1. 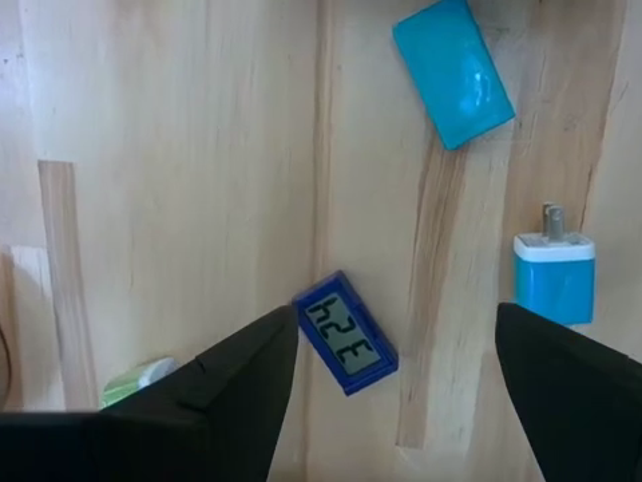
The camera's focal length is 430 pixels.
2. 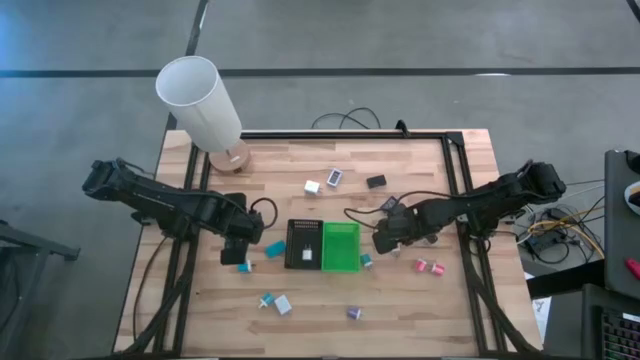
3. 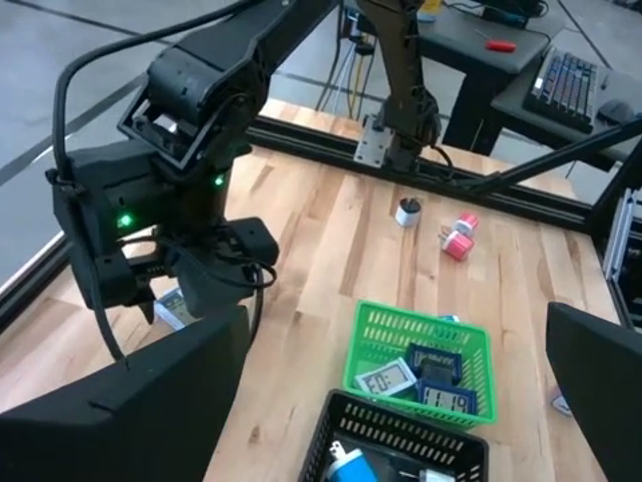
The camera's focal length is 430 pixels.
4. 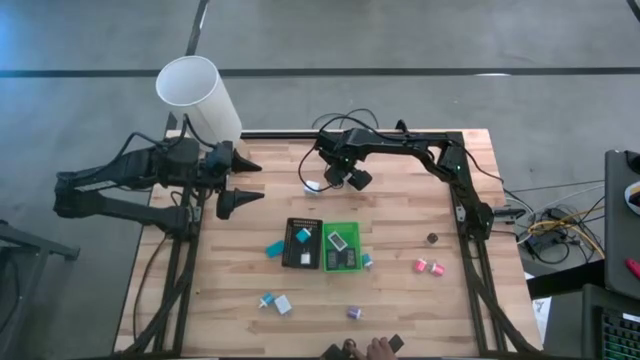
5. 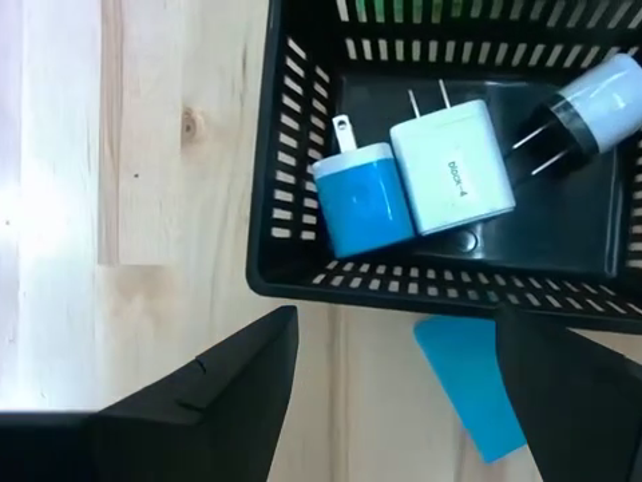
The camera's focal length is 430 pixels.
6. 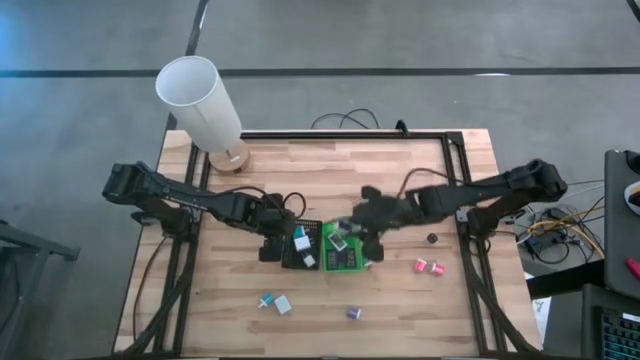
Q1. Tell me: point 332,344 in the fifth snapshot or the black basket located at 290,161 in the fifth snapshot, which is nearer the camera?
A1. the black basket located at 290,161 in the fifth snapshot

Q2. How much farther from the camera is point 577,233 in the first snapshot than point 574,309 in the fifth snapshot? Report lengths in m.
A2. 0.074 metres

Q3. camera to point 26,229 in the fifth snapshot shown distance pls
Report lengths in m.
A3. approximately 0.233 metres

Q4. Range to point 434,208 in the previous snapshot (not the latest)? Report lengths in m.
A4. approximately 0.159 metres

